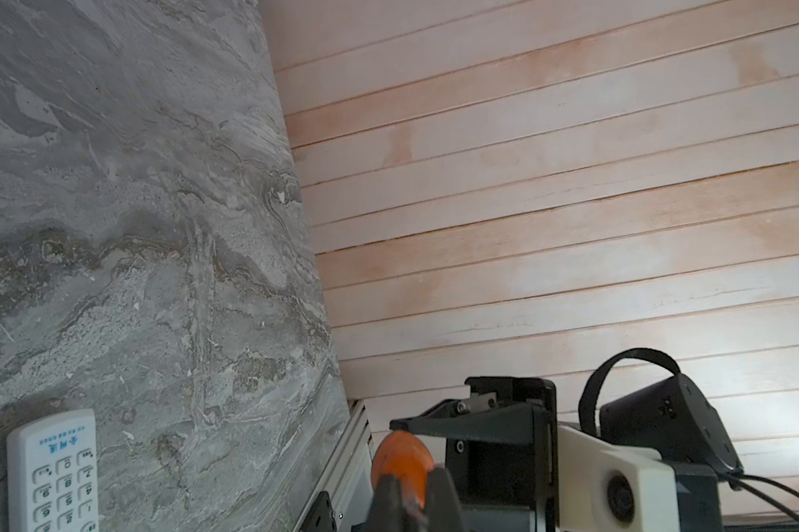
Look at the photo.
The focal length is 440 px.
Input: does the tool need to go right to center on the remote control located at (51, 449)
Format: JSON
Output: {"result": false}
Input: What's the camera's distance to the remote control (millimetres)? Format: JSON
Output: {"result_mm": 282}
